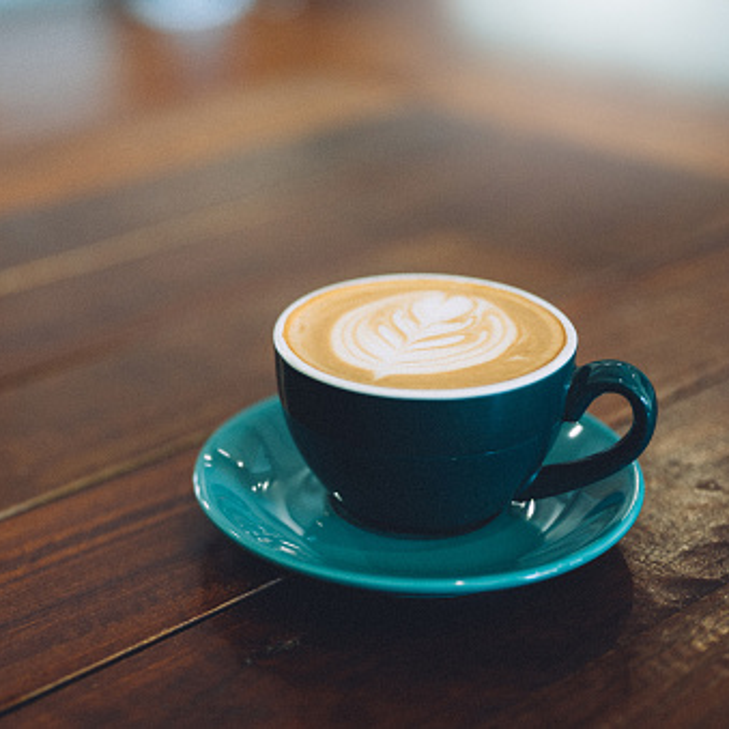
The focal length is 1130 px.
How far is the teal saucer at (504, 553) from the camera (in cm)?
40.9
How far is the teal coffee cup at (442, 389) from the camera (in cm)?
39.7
